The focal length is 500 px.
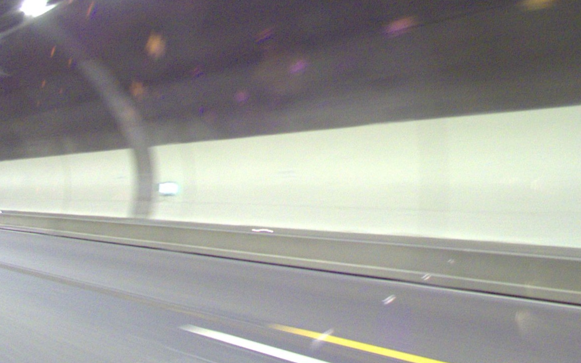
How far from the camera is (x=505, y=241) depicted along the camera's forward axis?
38.0ft

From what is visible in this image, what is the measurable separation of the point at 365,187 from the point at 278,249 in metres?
5.81

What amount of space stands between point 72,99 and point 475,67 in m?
17.1

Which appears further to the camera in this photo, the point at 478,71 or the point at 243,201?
the point at 243,201

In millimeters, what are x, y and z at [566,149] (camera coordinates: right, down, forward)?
(5975, -687, 10931)

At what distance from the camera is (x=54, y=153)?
25709 millimetres

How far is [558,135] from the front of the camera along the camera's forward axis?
36.1ft

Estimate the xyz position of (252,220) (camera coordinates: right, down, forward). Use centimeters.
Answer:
(-128, 127, 1677)

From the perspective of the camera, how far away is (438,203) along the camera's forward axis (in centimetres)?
1278

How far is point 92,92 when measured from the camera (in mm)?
20455

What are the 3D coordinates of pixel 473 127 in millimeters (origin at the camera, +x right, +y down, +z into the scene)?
(4413, -1263, 12103)

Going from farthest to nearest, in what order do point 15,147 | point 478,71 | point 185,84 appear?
1. point 15,147
2. point 185,84
3. point 478,71

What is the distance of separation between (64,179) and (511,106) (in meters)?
22.0

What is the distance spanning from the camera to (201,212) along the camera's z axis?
18.6 meters

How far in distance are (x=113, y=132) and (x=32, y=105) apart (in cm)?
539

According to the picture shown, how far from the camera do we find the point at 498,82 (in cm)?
1131

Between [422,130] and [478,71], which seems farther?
[422,130]

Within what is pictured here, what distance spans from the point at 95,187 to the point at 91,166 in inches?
40.6

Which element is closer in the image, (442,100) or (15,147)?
(442,100)

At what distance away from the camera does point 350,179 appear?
47.6 feet

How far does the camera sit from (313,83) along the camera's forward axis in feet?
46.5

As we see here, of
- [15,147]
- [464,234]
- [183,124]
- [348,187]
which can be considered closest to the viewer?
[464,234]

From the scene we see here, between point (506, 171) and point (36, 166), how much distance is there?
2489 centimetres
